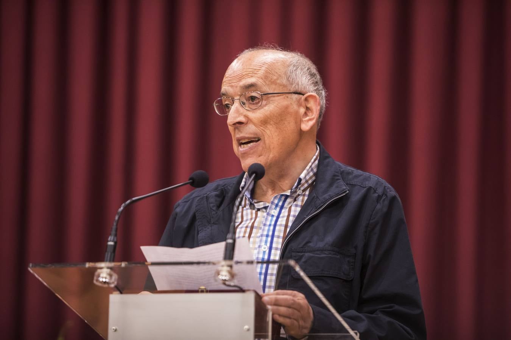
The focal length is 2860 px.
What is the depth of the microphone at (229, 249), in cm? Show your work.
Edges: (252, 163), (228, 286)
True size across the line of sight: about 20.9 cm
Size in the image = sqrt((252 - 228)^2 + (286 - 163)^2) = 125 px
Distance = focal length * true size / size in the image = 2860 * 20.9 / 125 = 478.2 cm
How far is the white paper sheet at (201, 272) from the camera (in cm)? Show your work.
Edges: (150, 274), (256, 265)
True size across the line of sight: about 17.7 cm
Size in the image = sqrt((256 - 150)^2 + (274 - 265)^2) = 106 px
Distance = focal length * true size / size in the image = 2860 * 17.7 / 106 = 477.6 cm
